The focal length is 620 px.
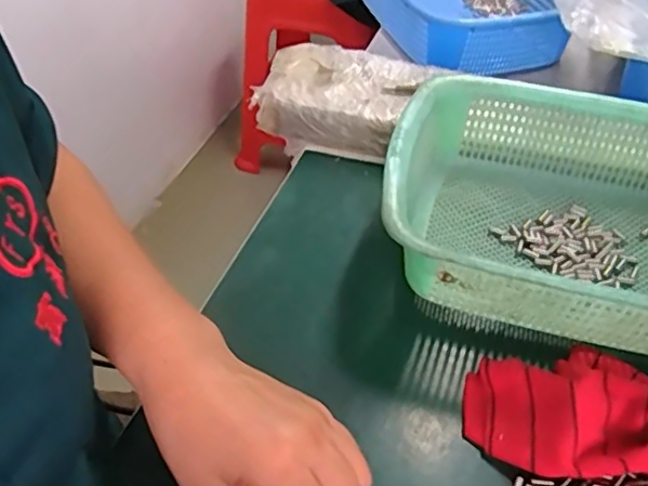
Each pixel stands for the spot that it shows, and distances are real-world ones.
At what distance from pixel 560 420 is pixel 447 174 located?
9.88 inches

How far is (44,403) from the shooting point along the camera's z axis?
0.244 meters

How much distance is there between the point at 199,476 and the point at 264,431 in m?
0.040

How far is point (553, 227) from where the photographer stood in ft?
1.669

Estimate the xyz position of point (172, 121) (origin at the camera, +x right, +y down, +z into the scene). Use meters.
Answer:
(-0.440, -0.341, 1.875)

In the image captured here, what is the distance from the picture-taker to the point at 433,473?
35.7 centimetres

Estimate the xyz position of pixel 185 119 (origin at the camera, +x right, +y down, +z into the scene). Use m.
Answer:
(-0.404, -0.348, 1.881)

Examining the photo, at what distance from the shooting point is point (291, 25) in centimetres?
149.9

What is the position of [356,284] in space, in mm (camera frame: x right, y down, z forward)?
(25, 34, 475)

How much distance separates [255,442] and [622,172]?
40.3cm

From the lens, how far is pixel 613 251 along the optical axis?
1.615 ft

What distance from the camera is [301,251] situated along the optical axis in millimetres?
490

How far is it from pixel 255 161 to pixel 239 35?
1.355 ft

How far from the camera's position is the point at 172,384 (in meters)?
0.303

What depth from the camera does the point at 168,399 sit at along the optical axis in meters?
0.302

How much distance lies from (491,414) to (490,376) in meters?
0.026

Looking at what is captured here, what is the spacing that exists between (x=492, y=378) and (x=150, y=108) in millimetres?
1664

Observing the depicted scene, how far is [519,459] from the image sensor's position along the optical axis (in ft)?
1.159
